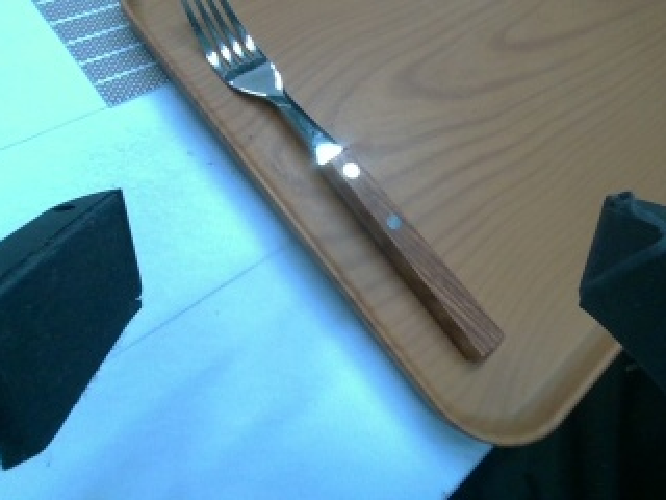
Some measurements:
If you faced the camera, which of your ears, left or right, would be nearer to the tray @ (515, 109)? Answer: left
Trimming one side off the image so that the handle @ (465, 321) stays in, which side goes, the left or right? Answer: left
